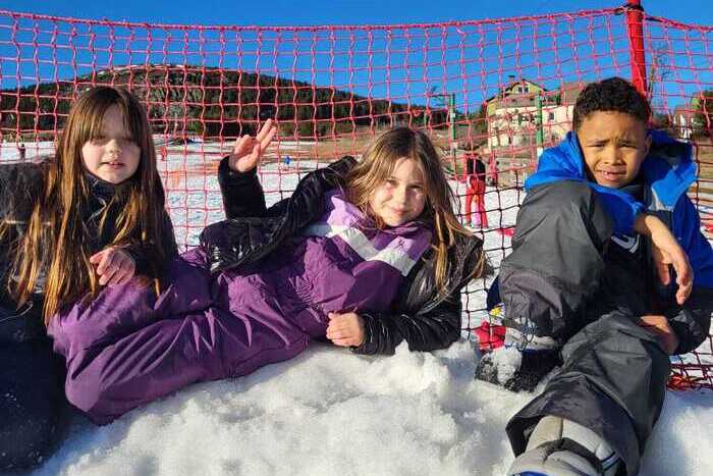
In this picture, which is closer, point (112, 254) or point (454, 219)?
point (112, 254)

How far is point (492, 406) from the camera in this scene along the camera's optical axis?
2066mm

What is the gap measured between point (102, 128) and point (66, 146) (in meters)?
0.15

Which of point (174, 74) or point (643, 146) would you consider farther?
point (174, 74)

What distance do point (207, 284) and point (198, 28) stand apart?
8.77 ft

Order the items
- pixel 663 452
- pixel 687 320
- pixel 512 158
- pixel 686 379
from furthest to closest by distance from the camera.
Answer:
pixel 512 158 → pixel 686 379 → pixel 687 320 → pixel 663 452

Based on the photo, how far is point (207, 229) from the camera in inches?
95.4

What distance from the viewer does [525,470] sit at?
4.90ft

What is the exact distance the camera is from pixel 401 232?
2508mm

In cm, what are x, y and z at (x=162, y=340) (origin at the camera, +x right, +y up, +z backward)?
(-67, -36, -207)

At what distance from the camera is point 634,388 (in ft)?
5.66

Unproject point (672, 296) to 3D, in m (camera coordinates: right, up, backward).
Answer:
(1.24, -0.23, -2.35)

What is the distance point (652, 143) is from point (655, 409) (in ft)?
4.05

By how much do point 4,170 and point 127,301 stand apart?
0.69 m

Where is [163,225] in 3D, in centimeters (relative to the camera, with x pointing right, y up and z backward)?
(-79, 5, -245)

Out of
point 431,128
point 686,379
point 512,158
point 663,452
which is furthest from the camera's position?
point 512,158

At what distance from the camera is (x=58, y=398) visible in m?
2.02

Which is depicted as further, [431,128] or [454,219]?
[431,128]

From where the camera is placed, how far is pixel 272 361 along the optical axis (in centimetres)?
227

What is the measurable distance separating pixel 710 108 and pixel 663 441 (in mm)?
3753

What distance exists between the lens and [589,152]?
245cm

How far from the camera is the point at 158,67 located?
15.8 feet

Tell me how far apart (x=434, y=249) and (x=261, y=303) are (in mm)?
751
